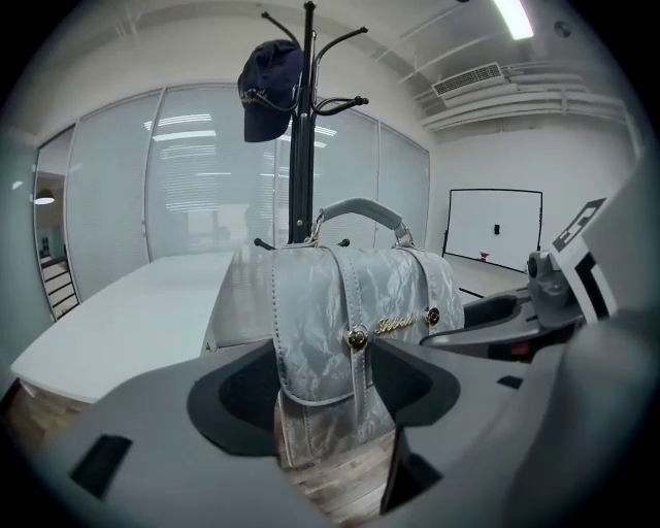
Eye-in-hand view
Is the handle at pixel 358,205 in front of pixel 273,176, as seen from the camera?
Yes.
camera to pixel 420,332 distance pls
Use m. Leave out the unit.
0.105
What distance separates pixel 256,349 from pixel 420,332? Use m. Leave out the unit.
0.113
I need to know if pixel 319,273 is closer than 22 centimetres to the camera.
Yes.
